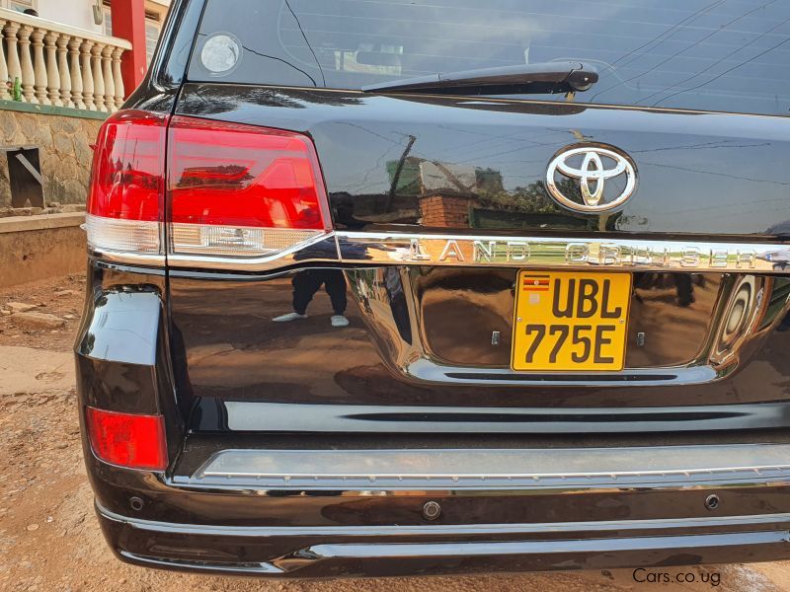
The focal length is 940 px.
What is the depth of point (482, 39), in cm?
196.4
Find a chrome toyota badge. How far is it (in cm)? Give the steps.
Location: (591, 178)
Endpoints: (546, 178), (635, 178)
Size in the image = 635 - 546 = 89 px
Real size ≈ 16.3 cm
Distance = focal length · real size / size in the image = 940 · 16.3 / 89 = 172.2 cm
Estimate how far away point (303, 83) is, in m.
1.833
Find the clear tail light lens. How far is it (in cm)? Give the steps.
Location: (202, 187)
Endpoints: (92, 182), (325, 195)
Size in the image = √((325 - 92)² + (195 - 182)²) = 233 px
Real size ≈ 42.7 cm
Distance = focal length · real size / size in the image = 940 · 42.7 / 233 = 172.3 cm
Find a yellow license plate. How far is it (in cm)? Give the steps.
Location: (570, 321)
Endpoints: (513, 333), (627, 310)
Size in the image = √((627 - 513)² + (333 - 310)²) = 116 px
Real size ≈ 21.9 cm
Distance = focal length · real size / size in the image = 940 · 21.9 / 116 = 177.5 cm
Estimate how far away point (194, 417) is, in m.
1.790
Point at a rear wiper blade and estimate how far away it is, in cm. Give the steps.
Location: (500, 79)
Endpoints: (361, 89), (596, 75)
Size in the image = √((596 - 361)² + (89 - 75)²) = 235 px
Real size ≈ 46.0 cm
Distance = focal length · real size / size in the image = 940 · 46.0 / 235 = 184.0 cm
